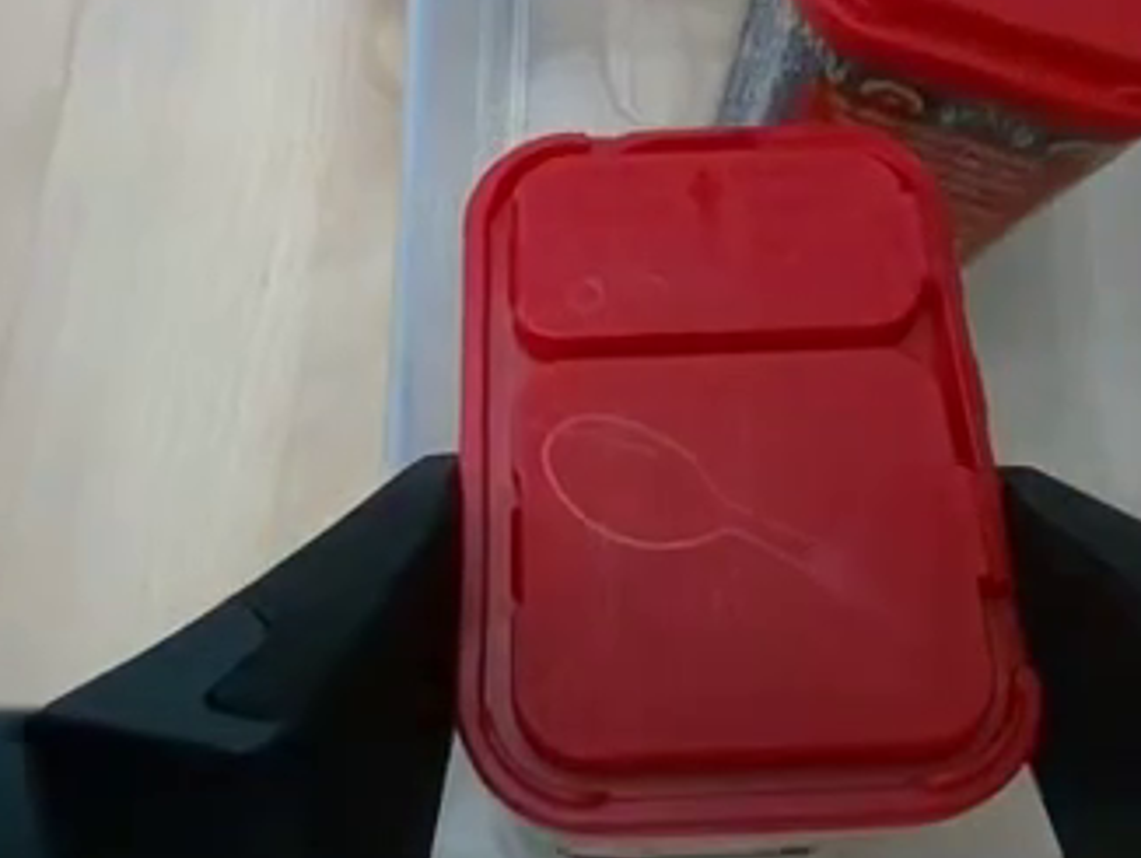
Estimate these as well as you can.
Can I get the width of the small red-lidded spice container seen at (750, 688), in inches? I'd say 1.8 in.
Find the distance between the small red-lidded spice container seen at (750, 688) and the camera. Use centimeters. 8.7 cm or so.
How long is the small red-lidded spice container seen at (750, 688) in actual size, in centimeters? I'd guess 6.3 cm.
